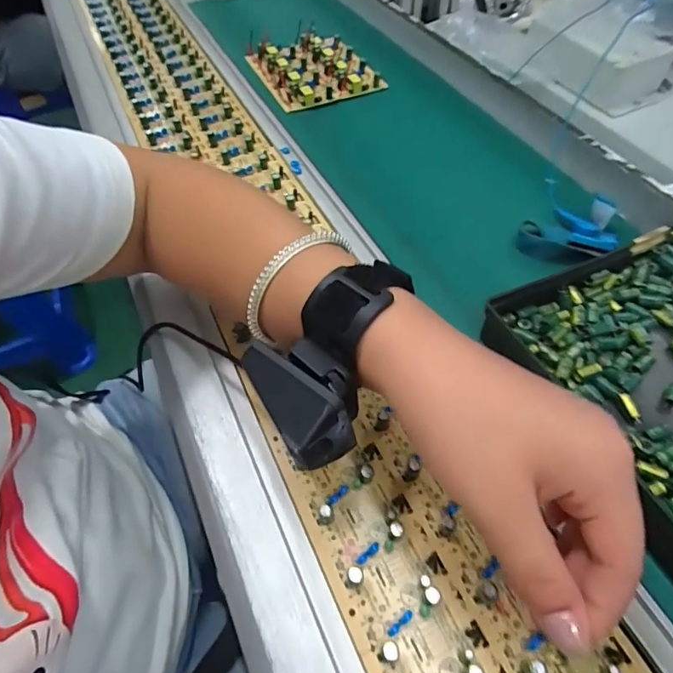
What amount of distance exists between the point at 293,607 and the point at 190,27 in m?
0.77

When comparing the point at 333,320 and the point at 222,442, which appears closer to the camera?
the point at 333,320

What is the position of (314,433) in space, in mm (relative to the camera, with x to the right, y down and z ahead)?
(-9, 41, 204)

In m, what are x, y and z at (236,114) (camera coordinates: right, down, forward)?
(-0.112, -0.248, 0.527)

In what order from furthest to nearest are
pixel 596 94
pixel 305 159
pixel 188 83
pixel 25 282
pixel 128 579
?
pixel 596 94
pixel 188 83
pixel 305 159
pixel 128 579
pixel 25 282

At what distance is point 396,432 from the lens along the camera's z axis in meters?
0.30

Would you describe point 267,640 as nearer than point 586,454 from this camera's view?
No

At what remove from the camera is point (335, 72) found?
1.719 feet

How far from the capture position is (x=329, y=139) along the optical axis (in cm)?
46.4

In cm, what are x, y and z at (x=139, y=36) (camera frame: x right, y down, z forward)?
(-27.7, -42.1, 65.7)

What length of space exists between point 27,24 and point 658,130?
51.97 inches

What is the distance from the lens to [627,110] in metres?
0.69

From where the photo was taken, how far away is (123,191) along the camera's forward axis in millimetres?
256

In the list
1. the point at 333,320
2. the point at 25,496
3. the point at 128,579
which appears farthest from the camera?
the point at 128,579

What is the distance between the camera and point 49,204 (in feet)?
0.76

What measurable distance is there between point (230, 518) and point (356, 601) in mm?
79

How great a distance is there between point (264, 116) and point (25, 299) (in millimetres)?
892

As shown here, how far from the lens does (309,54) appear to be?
22.05 inches

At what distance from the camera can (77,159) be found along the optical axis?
0.25 metres

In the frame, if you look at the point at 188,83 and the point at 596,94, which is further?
the point at 596,94

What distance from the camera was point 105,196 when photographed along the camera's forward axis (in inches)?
9.78

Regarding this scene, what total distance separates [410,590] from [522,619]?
0.185 ft

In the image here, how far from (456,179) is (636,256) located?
0.623ft
